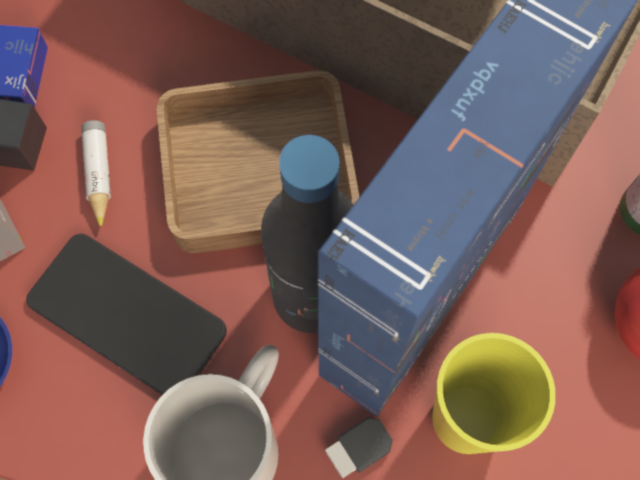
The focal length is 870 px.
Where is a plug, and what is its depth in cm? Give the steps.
Position in the image: (360, 447)
Endpoints: (333, 464), (385, 430)
Size in pixels = √((385 − 333)² + (464 − 430)²) = 62 px
True size ≈ 4.3 cm
Depth = focal length × true size ÷ size in pixels = 870 × 4.3 ÷ 62 = 60.3 cm
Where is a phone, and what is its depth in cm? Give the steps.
Position in the image: (126, 314)
Endpoints: (50, 264), (204, 365)
Size in pixels = √((204 − 50)² + (365 − 264)²) = 184 px
True size ≈ 14.0 cm
Depth = focal length × true size ÷ size in pixels = 870 × 14.0 ÷ 184 = 66.2 cm
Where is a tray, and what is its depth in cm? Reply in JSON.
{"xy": [241, 152], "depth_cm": 69.0}
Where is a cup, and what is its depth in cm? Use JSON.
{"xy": [492, 395], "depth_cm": 61.5}
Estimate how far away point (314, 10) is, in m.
0.64
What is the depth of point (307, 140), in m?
0.44
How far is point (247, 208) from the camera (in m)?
0.67
